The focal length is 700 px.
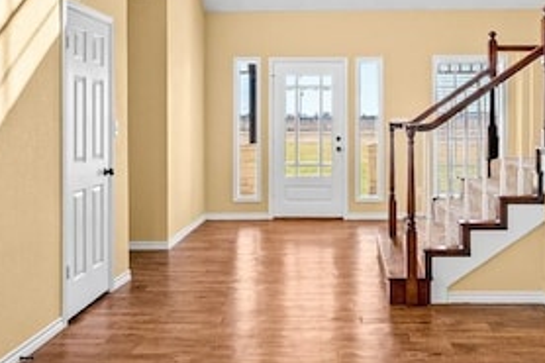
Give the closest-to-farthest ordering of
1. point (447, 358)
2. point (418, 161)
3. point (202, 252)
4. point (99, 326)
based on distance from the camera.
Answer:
point (447, 358)
point (99, 326)
point (202, 252)
point (418, 161)

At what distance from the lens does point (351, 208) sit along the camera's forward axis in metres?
8.98

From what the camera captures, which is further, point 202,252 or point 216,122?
point 216,122

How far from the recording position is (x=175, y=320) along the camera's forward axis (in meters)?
4.70

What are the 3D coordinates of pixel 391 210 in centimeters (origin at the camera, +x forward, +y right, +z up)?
(612, 104, -25)

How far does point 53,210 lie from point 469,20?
595cm

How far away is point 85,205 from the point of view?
16.5 feet

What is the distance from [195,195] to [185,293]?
10.2 feet

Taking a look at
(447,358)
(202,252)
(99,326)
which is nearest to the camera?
(447,358)

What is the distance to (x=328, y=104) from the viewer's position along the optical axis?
8870 mm

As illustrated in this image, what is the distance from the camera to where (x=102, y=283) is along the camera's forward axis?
17.6ft

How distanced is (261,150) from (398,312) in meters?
4.57

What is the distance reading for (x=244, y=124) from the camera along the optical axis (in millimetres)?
8948

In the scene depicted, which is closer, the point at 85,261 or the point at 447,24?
the point at 85,261

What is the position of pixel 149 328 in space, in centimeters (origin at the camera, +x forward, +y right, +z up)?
(456, -74, -90)

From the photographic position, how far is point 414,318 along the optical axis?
14.9ft

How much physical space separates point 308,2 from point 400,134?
6.77 ft

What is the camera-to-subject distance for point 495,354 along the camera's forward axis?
3.85 meters

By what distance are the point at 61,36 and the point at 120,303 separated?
1916mm

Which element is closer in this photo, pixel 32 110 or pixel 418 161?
pixel 32 110

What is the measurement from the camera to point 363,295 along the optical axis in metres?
5.15

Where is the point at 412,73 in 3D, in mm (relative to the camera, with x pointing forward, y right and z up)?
(8670, 1774, 1362)

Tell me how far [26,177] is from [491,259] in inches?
119
